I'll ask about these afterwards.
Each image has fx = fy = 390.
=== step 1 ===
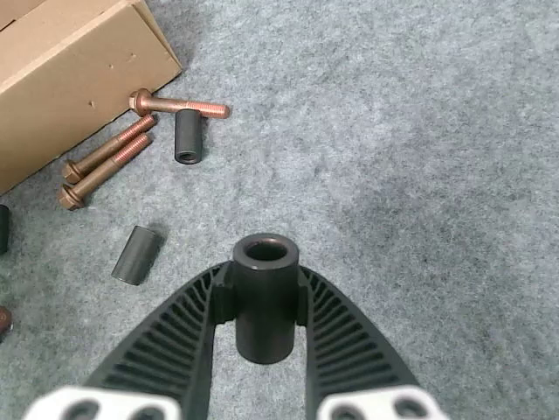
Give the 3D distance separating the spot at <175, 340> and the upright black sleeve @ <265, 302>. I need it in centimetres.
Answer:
3.1 cm
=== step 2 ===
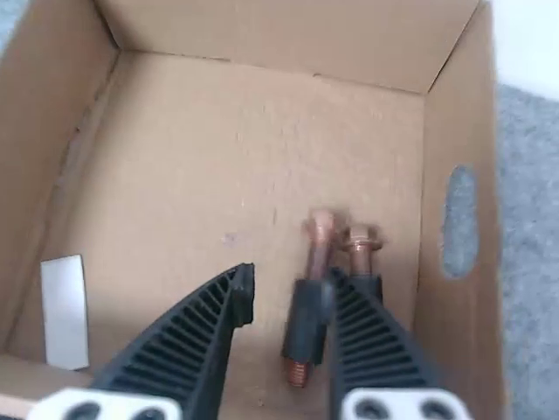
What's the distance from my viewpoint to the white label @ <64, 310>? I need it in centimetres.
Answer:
18.0 cm
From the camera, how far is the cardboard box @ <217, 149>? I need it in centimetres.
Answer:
21.0 cm
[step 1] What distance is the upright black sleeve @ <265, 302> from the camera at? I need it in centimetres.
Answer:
11.8 cm
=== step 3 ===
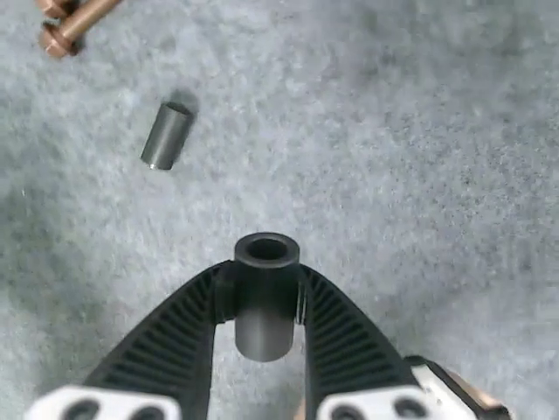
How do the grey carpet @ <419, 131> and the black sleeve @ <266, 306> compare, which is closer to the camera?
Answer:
the black sleeve
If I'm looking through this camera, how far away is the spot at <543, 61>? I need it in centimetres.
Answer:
20.2 cm
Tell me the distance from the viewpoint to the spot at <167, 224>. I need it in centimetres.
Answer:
24.8 cm
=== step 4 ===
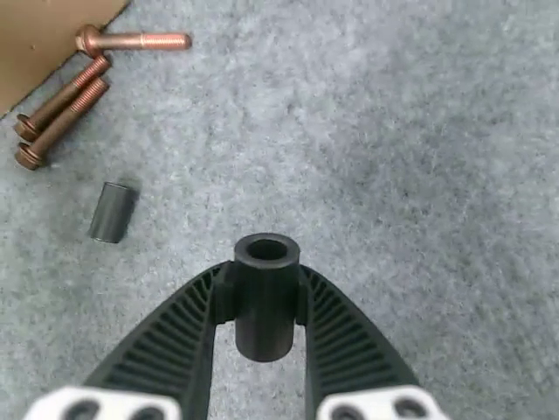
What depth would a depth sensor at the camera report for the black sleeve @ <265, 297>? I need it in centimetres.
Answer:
11.7 cm
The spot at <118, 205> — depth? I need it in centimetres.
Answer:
23.5 cm
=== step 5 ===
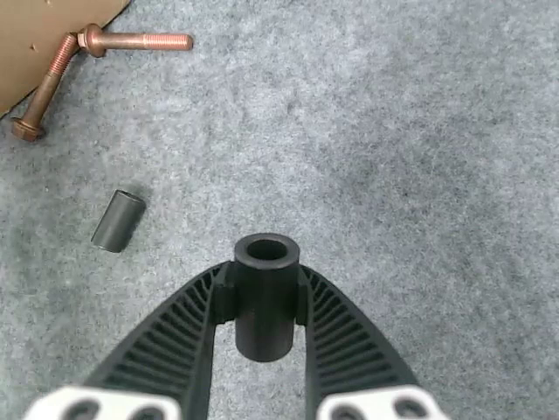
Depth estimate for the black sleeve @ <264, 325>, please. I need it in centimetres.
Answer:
12.3 cm
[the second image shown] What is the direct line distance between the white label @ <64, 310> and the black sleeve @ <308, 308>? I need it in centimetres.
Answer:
11.2 cm
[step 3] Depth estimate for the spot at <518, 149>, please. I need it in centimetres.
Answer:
21.6 cm
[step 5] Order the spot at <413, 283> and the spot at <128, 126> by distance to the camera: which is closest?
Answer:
the spot at <413, 283>
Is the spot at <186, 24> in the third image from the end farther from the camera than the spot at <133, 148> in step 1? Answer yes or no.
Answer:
no
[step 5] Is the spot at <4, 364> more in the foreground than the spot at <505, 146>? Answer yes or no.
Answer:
no
